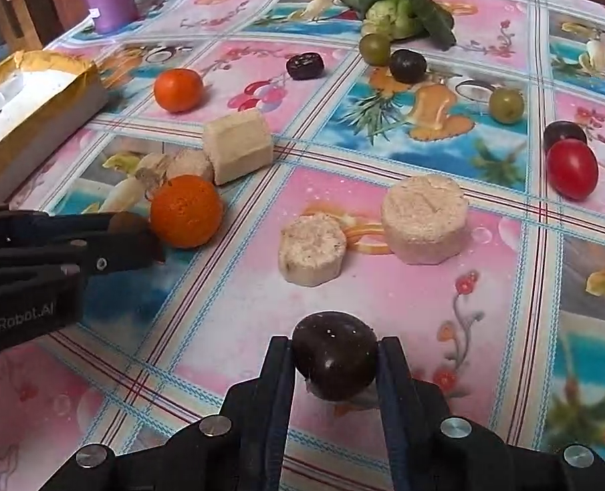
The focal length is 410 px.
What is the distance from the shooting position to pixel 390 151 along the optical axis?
0.727 feet

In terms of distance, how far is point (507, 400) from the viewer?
13.2 centimetres

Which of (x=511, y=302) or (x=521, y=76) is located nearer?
(x=511, y=302)

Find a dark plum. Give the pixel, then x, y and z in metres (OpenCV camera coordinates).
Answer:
(333, 353), at (0.009, 0.030, 0.113)

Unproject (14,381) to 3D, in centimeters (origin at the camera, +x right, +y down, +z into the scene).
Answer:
(-14.3, 6.6, 15.8)

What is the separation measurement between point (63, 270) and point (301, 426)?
0.321 ft

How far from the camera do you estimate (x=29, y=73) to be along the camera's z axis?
0.338 m

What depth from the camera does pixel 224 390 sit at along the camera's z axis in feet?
0.491

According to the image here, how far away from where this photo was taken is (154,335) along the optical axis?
0.551 ft

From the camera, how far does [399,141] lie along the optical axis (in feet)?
0.742

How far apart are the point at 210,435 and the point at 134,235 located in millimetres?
122

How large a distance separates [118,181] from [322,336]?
0.181 m

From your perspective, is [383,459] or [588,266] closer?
[383,459]

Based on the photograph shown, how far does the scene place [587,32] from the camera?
287 millimetres

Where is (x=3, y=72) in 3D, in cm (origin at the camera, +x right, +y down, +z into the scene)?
(-32.6, -18.3, 32.7)

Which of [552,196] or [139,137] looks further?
[139,137]

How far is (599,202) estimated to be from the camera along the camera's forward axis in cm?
18.2

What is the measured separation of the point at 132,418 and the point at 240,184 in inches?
5.13
